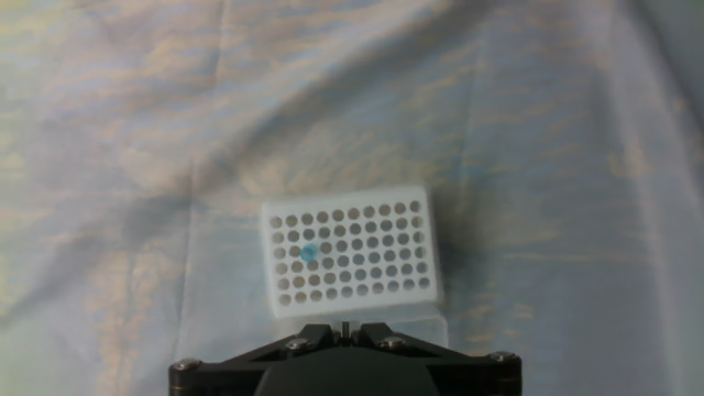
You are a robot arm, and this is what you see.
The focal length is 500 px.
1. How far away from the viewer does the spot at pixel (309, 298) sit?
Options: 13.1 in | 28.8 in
13.1 in
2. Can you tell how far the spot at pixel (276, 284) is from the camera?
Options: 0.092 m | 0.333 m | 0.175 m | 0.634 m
0.333 m
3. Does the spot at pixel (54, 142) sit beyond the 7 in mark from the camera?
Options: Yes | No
Yes
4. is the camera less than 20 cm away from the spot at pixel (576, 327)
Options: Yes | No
No
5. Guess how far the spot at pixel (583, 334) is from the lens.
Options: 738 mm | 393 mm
393 mm
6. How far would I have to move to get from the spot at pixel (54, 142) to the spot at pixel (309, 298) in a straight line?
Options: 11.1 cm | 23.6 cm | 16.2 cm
23.6 cm
